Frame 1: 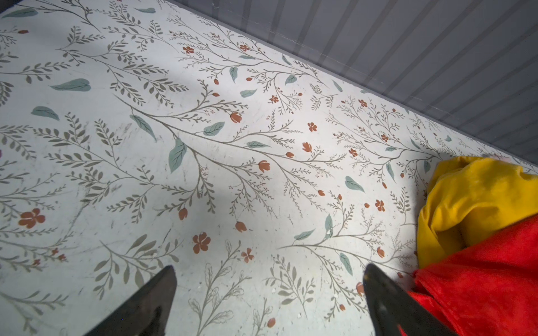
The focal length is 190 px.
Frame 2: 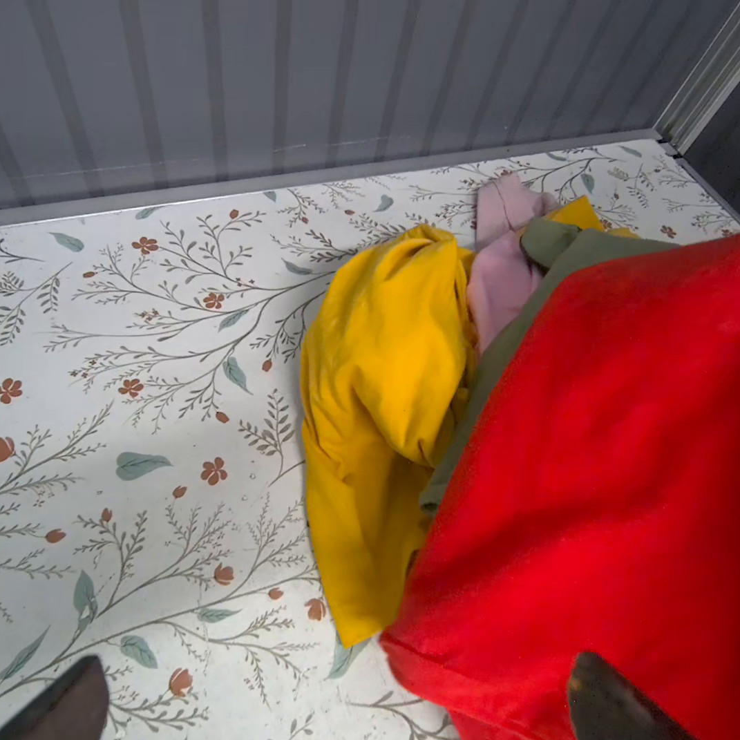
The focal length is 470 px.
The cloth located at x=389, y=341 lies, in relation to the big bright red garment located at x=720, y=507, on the left side of it in the image.
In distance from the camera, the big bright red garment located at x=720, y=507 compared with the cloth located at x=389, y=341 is closer.
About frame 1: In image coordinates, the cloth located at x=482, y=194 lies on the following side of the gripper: right.
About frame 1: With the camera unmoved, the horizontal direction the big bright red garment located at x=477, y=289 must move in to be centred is left.
